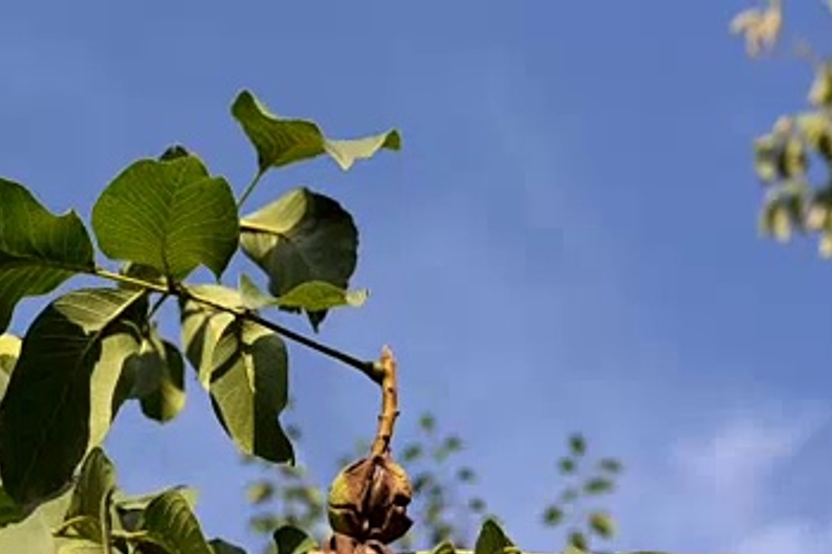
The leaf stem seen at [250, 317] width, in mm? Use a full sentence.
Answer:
From the image, the width of the leaf stem seen at [250, 317] is estimated at 3 mm.
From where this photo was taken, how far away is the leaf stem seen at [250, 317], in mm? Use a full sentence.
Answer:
The leaf stem seen at [250, 317] sits 1220 mm from the camera.
